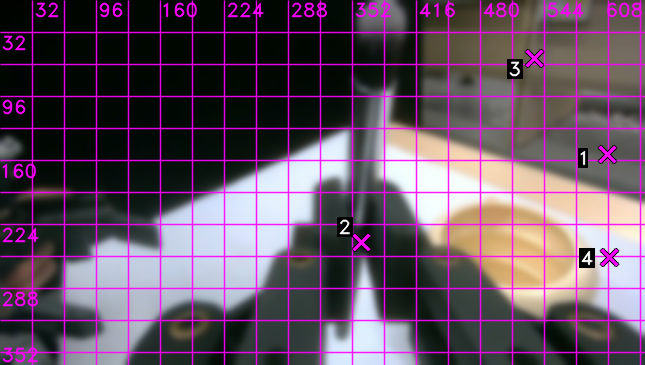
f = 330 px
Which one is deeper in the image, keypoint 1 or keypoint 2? keypoint 1
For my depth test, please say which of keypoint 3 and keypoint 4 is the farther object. keypoint 3
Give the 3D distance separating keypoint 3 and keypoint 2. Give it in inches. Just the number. 67.1
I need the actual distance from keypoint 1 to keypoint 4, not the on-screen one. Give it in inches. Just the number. 63.4
